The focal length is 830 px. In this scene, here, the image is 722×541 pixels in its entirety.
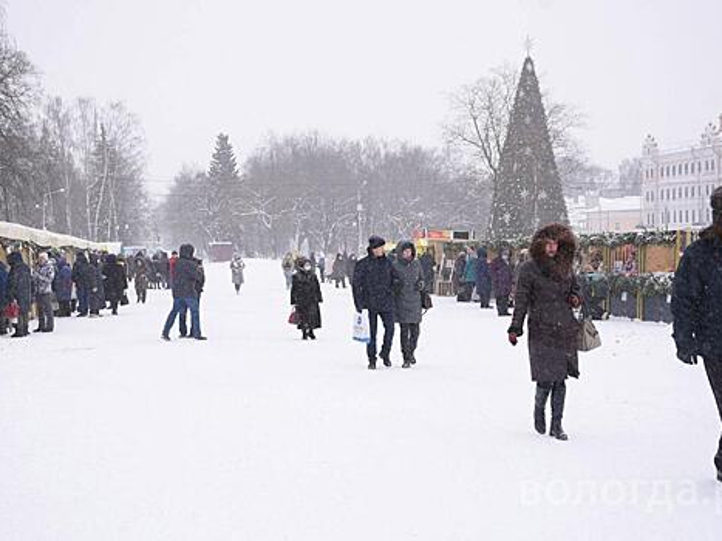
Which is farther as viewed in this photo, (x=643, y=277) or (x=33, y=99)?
(x=33, y=99)

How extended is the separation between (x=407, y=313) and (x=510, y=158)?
96.3ft

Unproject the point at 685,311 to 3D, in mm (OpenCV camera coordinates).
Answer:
(2017, 255, 5254)

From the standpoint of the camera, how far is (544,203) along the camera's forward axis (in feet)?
127

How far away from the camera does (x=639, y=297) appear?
1914cm

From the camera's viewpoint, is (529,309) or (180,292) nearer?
(529,309)

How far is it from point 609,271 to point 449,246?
1441cm

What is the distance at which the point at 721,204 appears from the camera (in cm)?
521

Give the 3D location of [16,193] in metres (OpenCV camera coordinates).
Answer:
(-14.03, -3.12, 33.38)

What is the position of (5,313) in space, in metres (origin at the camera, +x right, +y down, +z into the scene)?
(-7.19, 0.86, 16.57)

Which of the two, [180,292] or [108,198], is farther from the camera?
[108,198]

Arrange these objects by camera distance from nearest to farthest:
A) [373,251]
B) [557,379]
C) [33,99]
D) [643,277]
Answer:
[557,379]
[373,251]
[643,277]
[33,99]

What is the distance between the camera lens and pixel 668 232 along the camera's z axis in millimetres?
18942

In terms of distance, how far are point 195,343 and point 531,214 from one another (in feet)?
87.1

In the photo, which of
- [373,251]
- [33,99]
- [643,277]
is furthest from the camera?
[33,99]

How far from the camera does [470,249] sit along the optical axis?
2926cm

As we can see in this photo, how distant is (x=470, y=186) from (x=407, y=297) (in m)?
57.3

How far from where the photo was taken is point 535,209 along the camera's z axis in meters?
38.7

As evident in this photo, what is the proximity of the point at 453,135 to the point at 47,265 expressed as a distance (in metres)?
41.3

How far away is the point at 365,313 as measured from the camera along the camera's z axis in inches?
438

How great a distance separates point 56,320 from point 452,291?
1594 centimetres

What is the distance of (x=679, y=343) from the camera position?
523 centimetres

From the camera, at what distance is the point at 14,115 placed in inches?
1318
